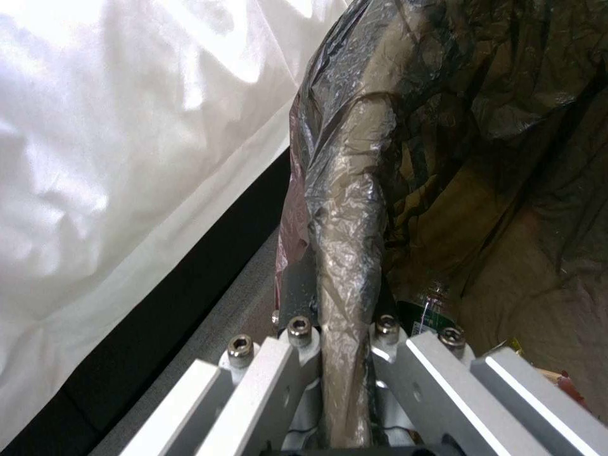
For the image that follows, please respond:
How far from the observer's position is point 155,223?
223 millimetres

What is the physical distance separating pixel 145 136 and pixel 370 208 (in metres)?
0.17

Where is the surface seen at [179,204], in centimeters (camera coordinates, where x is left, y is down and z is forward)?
(9.2, -1.5, 23.5)

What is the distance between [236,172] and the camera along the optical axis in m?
0.27

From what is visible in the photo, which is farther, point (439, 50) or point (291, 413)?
point (439, 50)

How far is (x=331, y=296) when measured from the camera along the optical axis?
104 millimetres

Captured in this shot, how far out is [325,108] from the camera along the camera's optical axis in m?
0.13

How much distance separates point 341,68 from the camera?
0.430 ft

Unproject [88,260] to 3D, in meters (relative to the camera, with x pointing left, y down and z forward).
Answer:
(0.133, 0.014, 0.193)

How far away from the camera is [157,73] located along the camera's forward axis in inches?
8.17

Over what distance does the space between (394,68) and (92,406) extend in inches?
17.05

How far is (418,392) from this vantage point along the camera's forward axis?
0.09 metres

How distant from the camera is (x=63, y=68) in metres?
0.17

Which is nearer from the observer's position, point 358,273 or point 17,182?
point 358,273

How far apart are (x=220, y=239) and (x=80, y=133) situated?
21.7 cm

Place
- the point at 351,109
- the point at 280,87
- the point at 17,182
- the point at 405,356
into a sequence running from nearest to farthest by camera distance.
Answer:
the point at 405,356 → the point at 351,109 → the point at 17,182 → the point at 280,87

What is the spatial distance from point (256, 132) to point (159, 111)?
0.09 meters

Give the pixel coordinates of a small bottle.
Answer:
(427, 311)
